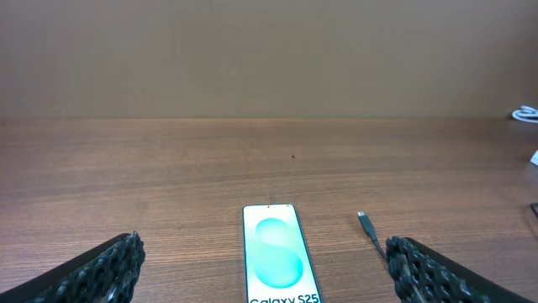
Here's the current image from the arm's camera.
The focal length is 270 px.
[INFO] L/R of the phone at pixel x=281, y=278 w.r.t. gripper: right
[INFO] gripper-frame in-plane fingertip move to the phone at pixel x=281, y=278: right by 0.5 inches, down by 6.1 inches
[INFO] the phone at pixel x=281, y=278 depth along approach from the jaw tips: 4.5 inches
